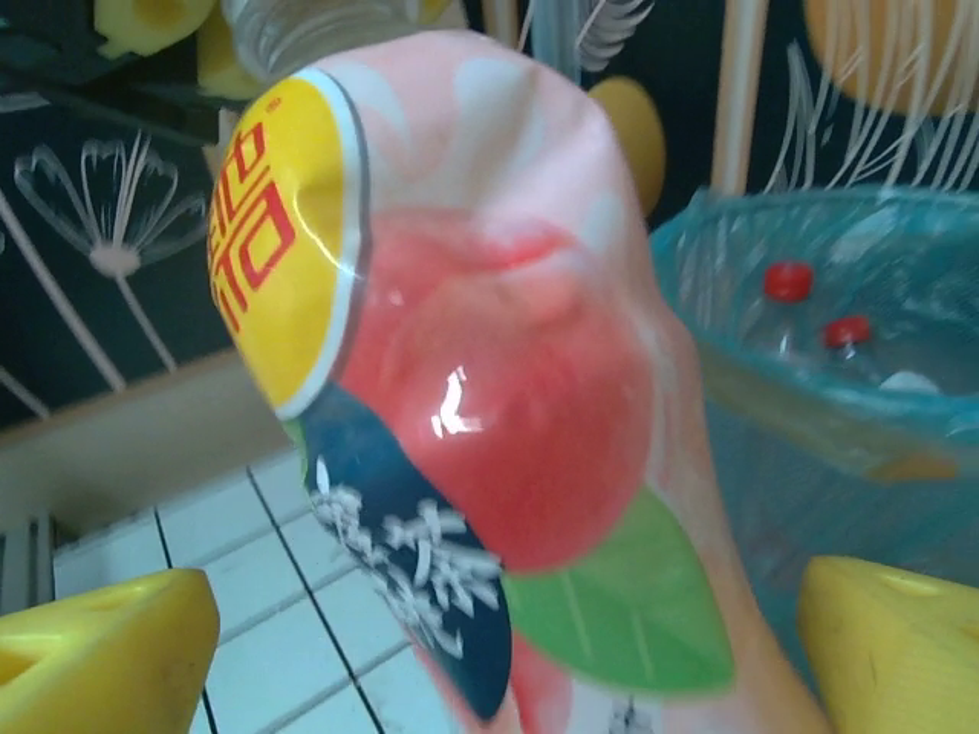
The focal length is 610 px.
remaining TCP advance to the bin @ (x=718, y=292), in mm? About 347 mm.
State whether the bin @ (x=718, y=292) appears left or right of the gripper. Confirmed: right.
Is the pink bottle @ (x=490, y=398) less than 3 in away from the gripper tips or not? Yes.
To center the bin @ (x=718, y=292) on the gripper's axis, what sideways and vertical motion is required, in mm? It's 161 mm to the right and 69 mm down.
